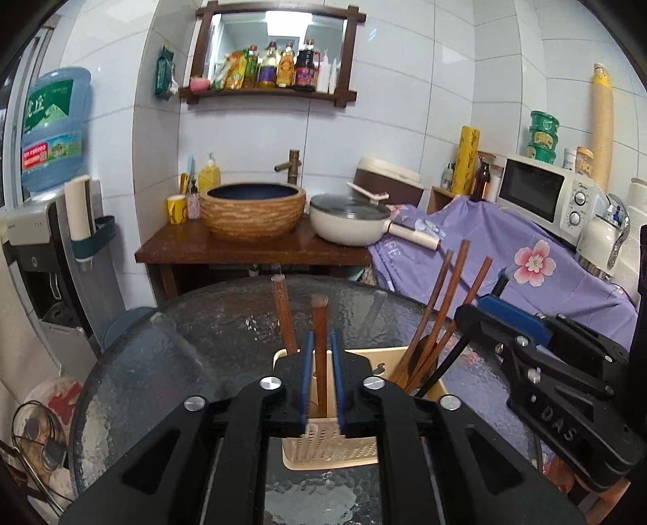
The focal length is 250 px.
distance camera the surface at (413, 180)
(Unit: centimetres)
97.0 cm.
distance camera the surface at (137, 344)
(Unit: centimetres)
34.6 cm.
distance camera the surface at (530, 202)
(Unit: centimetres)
67.8 cm.
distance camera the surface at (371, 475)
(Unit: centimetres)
22.4 cm.
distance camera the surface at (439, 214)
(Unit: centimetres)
102.3 cm.
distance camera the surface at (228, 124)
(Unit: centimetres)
89.1 cm.
